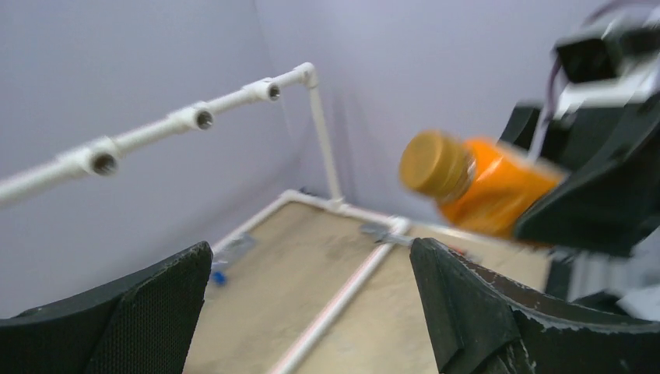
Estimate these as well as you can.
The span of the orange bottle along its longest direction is 8.0 cm.
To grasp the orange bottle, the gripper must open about 5.6 cm.
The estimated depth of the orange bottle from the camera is 19.6 cm.
